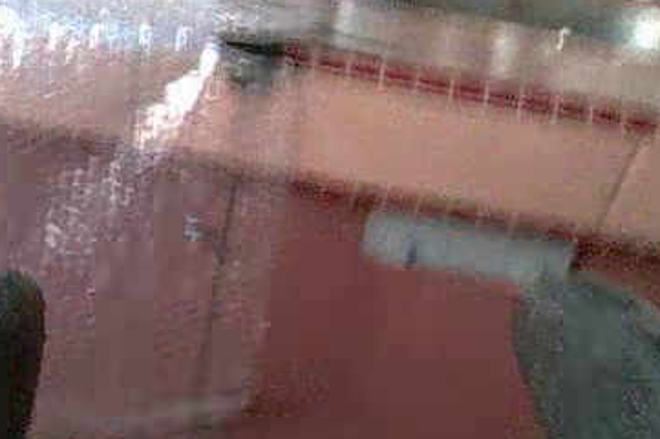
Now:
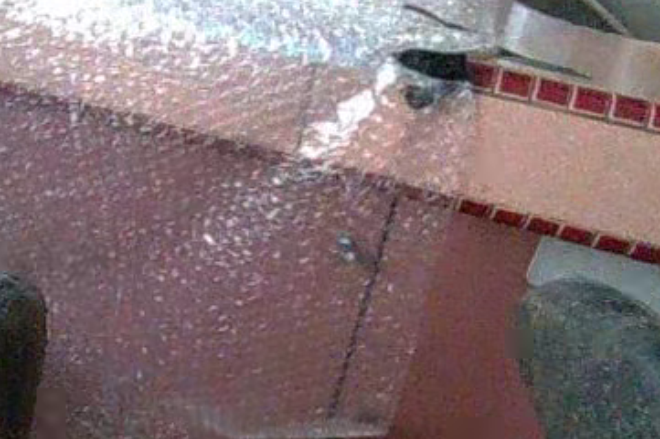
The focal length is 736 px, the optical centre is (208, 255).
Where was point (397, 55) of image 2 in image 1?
[219, 34]
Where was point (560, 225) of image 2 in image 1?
[385, 194]
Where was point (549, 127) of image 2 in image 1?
[365, 100]
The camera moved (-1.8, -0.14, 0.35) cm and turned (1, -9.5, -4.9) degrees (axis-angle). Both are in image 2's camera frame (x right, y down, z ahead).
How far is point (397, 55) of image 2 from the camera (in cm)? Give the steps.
Same point in image 1: (219, 34)
Lens distortion: small
Corrected for the turn = (219, 34) rotated by (-1, 9.5, 4.9) degrees = (361, 51)
Shift in x = 361 - 397 = -36 px
Pixels from centre = 361 - 208 = 153 px
Depth = (focal length × move right - pixels from centre × move ahead) / shift = (736 × (-1.8) - 153 × 0.35) / (-36) = (-1324.8 - 53.55) / (-36) = -1378.35 / (-36) = 38.3 cm
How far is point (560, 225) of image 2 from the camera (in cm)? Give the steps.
Same point in image 1: (385, 194)
Lens distortion: small
Corrected for the turn = (385, 194) rotated by (-1, 9.5, 4.9) degrees = (525, 225)
Shift in x = 525 - 560 = -35 px
Pixels from centre = 525 - 208 = 317 px
Depth = (focal length × move right - pixels from centre × move ahead) / shift = (736 × (-1.8) - 317 × 0.35) / (-35) = (-1324.8 - 110.95) / (-35) = -1435.75 / (-35) = 41.0 cm
